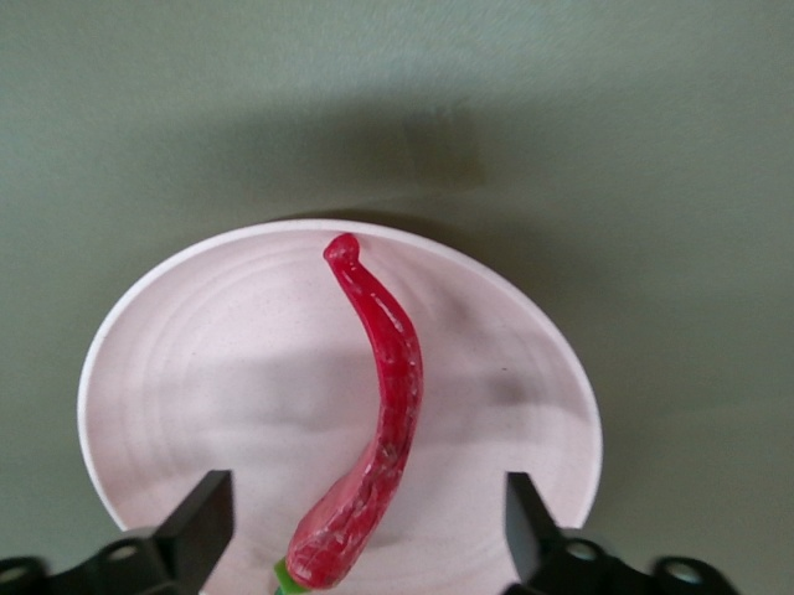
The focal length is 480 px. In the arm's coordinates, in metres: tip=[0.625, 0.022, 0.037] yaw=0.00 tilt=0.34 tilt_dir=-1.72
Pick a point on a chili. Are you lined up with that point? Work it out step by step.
Chili: at (396, 424)
Where the gripper would land: (374, 458)
Gap right in the image ≈ 0.008 m
Gap up in the image ≈ 0.014 m
Image right, in the arm's axes = (cos(yaw), sin(yaw)) = (cos(0.00), sin(0.00)) = (1.000, 0.000)
Image up, in the arm's axes = (-sin(yaw), cos(yaw)) = (0.000, 1.000)
Move = gap right × image right + gap up × image up = 0.008 × (1.000, 0.000) + 0.014 × (0.000, 1.000) = (0.008, 0.014) m
New position = tip + move = (0.625, 0.022) + (0.008, 0.014) = (0.633, 0.036) m
Length of the move = √(0.008² + 0.014²) = 0.016 m
Lined up (within 0.02 m)? 0.016 < 0.02, so yes
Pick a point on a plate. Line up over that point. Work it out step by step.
Plate: at (187, 373)
Where the gripper would land: (374, 458)
Gap right in the image ≈ -0.076 m
Gap up in the image ≈ 0.021 m
Image right, in the arm's axes = (cos(yaw), sin(yaw)) = (cos(0.00), sin(0.00)) = (1.000, 0.000)
Image up, in the arm's axes = (-sin(yaw), cos(yaw)) = (0.000, 1.000)
Move = gap right × image right + gap up × image up = -0.076 × (1.000, 0.000) + 0.021 × (0.000, 1.000) = (-0.076, 0.021) m
New position = tip + move = (0.625, 0.022) + (-0.076, 0.021) = (0.549, 0.043) m
Length of the move = √((-0.076)² + 0.021²) = 0.079 m
Lined up before the move (within 0.02 m)? 0.079 ≥ 0.02, so no
